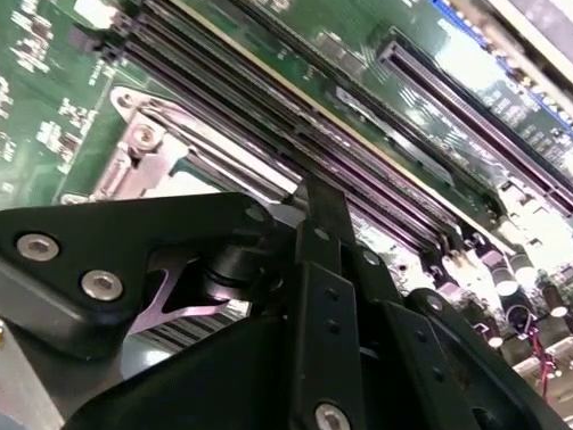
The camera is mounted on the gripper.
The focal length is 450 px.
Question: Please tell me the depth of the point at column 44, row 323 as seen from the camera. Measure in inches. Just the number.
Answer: 2.8

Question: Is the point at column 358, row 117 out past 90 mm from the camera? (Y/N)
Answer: Y

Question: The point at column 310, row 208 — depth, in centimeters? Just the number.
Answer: 13.3

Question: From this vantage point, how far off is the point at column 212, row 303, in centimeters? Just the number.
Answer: 10.9

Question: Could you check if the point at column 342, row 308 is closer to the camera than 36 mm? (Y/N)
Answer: N

